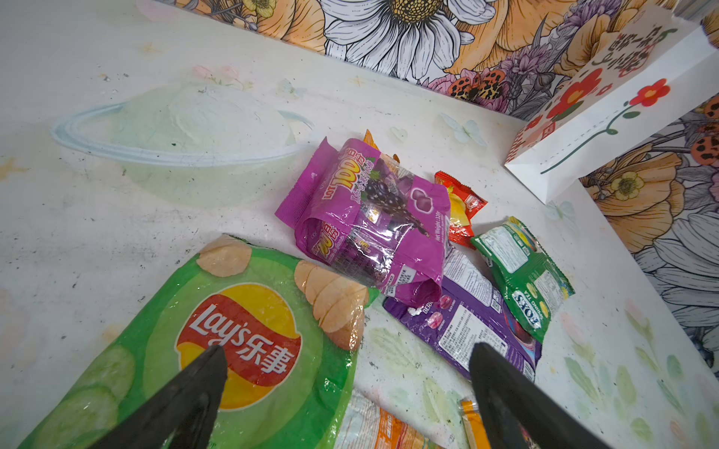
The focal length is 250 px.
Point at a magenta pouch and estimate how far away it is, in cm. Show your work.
Pixel: (368, 216)
Endpoints: (298, 178), (444, 258)
Apparent span = sqrt((444 - 298)^2 + (258 - 178)^2) = 166 px
True span: about 16.0 cm
Distance from the camera = focal length * true span / apparent span = 250 * 16.0 / 166 = 24.1 cm
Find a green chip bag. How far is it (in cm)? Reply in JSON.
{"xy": [533, 284], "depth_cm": 32.1}
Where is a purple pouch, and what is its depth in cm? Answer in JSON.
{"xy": [470, 317], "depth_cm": 26.5}
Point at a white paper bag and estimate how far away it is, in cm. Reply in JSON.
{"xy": [620, 81], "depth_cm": 38.1}
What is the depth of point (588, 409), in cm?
29.4
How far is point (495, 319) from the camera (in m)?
0.271
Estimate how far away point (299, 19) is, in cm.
47.2
